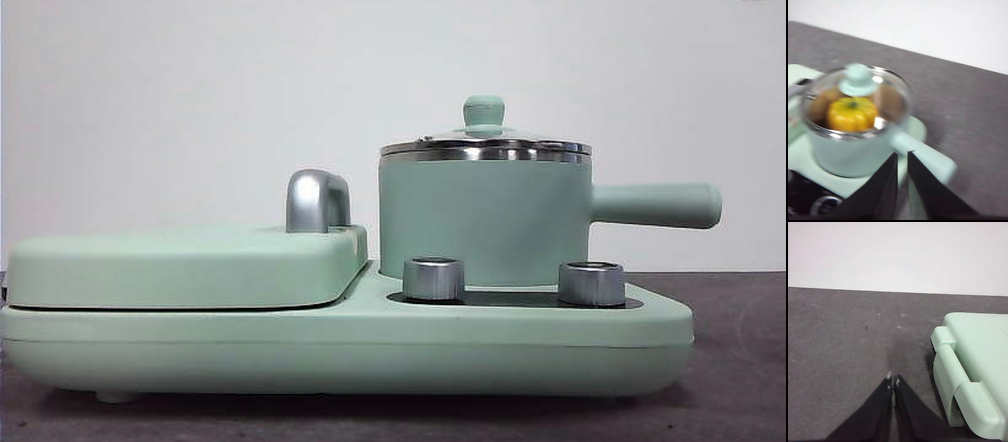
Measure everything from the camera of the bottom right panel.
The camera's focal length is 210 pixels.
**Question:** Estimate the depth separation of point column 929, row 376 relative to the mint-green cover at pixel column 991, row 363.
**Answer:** 108 mm behind.

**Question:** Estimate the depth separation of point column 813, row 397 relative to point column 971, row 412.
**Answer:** 89 mm behind.

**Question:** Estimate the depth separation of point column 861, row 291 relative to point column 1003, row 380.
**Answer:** 480 mm behind.

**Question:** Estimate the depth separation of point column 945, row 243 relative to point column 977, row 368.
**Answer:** 424 mm behind.

